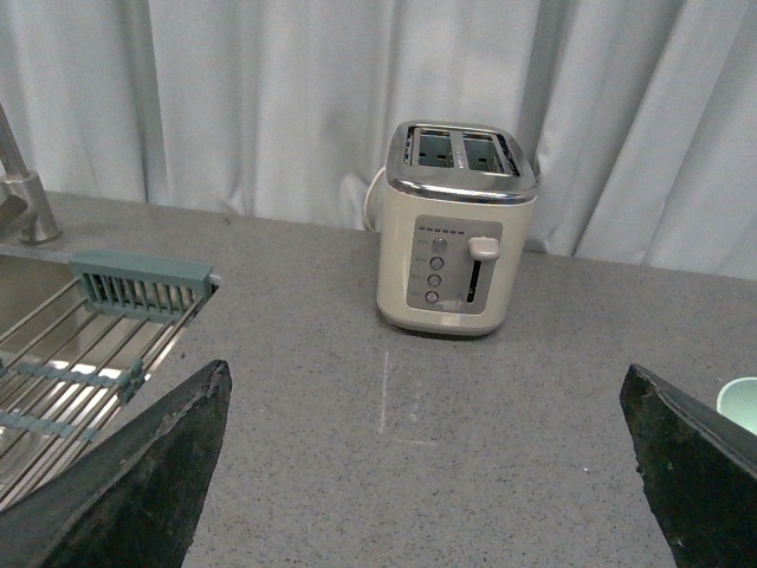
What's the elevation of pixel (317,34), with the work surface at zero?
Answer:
27.8 centimeters.
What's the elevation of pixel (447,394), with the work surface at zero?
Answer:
0.0 centimeters.
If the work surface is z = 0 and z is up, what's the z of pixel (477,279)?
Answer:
9.3 centimeters.
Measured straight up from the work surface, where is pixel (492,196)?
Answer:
18.1 centimeters.
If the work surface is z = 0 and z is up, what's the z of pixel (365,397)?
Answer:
0.0 centimeters.
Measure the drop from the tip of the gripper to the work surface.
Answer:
27.3 centimeters.
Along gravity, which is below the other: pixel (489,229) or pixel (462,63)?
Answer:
Pixel (489,229).
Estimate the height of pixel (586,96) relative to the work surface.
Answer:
23.5 centimeters.
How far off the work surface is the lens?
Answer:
34.4 centimeters.
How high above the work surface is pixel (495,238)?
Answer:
14.1 centimeters.
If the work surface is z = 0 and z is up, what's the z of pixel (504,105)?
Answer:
21.2 centimeters.
